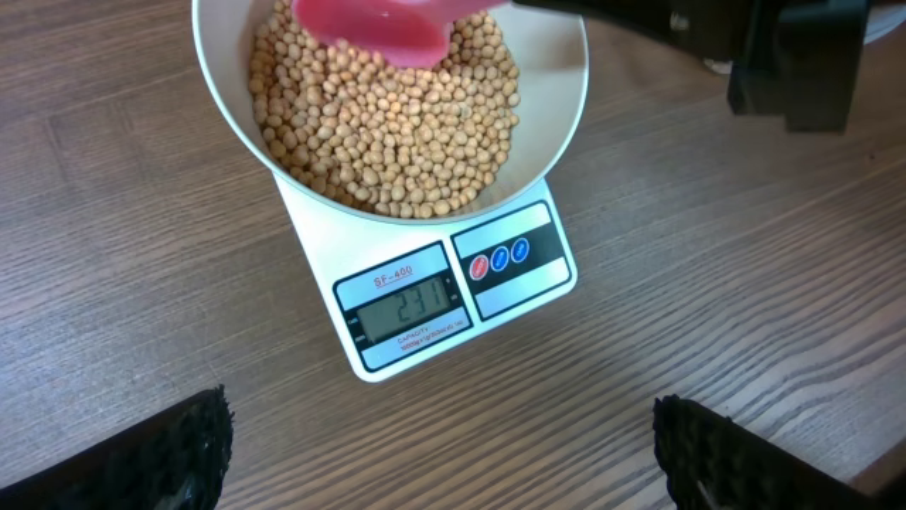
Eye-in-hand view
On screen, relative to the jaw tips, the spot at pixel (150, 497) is lower.
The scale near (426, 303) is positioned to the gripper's left.
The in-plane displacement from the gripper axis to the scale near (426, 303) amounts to 2 centimeters left and 7 centimeters down.
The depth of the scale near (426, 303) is 27 centimeters.
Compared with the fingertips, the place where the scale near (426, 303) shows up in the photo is higher.
